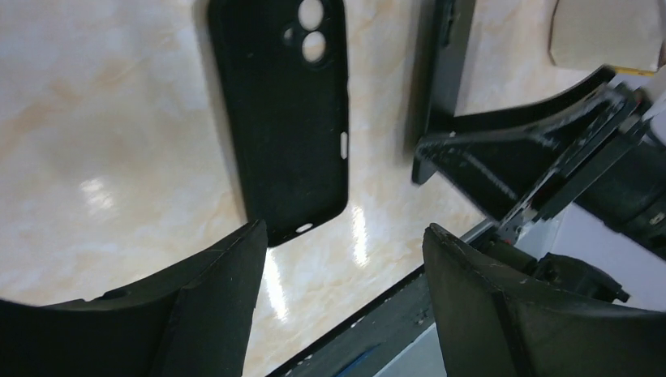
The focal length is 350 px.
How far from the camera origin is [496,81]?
340 mm

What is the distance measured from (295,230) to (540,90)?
0.35 meters

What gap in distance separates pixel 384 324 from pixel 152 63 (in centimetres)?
34.5

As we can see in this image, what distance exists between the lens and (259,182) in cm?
21.2

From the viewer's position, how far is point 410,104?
10.81 inches

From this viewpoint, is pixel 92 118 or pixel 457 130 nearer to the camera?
pixel 92 118

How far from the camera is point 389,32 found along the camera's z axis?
23.2 centimetres

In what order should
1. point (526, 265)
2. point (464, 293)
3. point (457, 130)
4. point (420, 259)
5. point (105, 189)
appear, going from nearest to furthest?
point (464, 293), point (105, 189), point (457, 130), point (420, 259), point (526, 265)

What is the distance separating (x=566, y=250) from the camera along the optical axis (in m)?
0.71

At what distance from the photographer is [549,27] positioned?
0.36 meters

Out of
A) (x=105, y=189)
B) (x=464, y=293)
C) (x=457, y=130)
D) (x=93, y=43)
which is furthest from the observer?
(x=457, y=130)

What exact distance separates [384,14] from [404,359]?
1.394 feet

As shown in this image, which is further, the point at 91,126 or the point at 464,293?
the point at 91,126

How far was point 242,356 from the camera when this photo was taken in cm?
11.8

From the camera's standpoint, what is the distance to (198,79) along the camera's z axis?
0.17 metres

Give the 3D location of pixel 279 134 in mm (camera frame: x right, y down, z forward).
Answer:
(-31, -32, 207)

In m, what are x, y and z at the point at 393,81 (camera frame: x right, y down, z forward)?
(0.044, -0.078, 0.253)

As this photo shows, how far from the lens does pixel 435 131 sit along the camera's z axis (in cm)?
28.5

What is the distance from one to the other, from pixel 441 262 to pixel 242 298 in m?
0.07

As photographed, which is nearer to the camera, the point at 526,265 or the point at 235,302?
the point at 235,302

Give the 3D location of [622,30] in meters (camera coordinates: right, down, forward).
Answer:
(0.267, -0.146, 0.312)

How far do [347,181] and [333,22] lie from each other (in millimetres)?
106

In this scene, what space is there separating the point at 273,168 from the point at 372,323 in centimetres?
24.1
